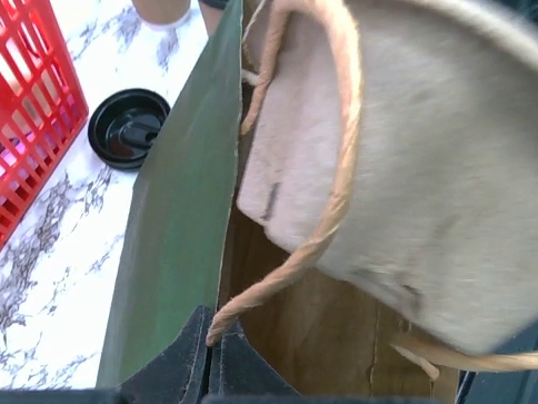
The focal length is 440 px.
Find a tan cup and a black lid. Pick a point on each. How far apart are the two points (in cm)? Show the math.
Tan cup: at (160, 8), depth ≈ 47.9 cm
Black lid: at (126, 124), depth ≈ 46.4 cm
Gap in the image plane ≈ 13.8 cm
Depth gap = 47.9 − 46.4 = 1.5 cm
Distance = √(gap in the image plane² + depth gap²) = √(13.8² + 1.5²) = 13.9 cm
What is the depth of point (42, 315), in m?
0.430
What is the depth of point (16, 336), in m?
0.426
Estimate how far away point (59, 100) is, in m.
0.413
